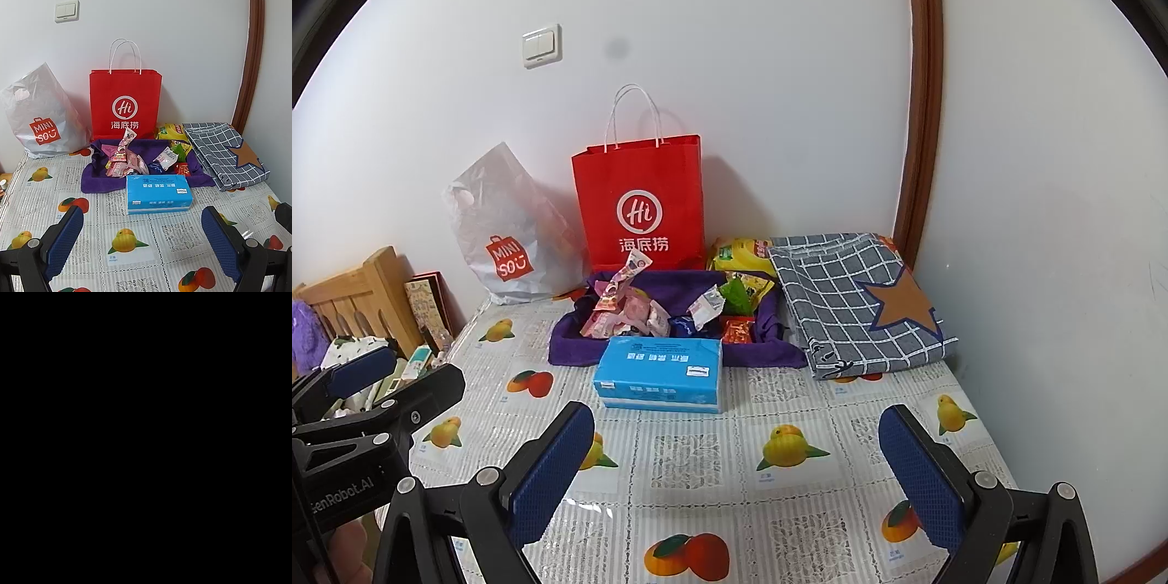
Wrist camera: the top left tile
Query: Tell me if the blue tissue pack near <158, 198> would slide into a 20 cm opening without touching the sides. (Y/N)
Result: Y
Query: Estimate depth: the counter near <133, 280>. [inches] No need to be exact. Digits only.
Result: 11
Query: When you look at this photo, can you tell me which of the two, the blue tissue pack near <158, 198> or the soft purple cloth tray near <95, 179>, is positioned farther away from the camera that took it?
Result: soft purple cloth tray
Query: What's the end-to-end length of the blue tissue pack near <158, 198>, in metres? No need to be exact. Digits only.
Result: 0.15
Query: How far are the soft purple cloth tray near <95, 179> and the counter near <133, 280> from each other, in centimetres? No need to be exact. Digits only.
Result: 27
